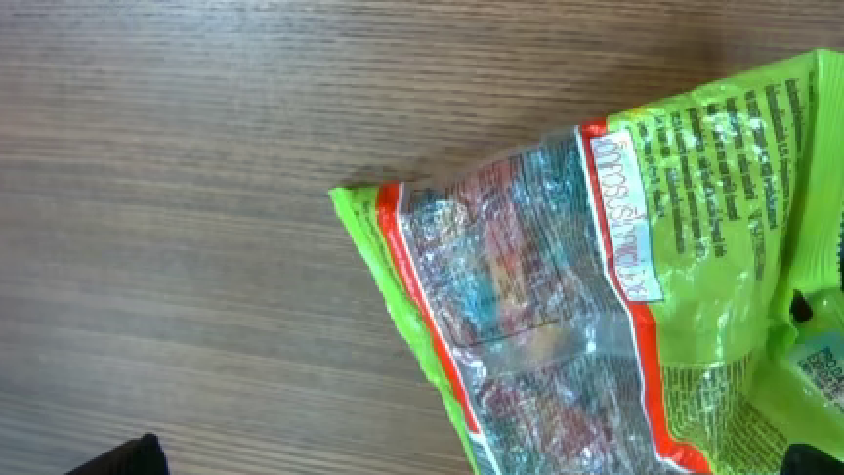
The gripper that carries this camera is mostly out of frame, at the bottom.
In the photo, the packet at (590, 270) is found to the right of the gripper.
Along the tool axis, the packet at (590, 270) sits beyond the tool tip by 0.095 meters.
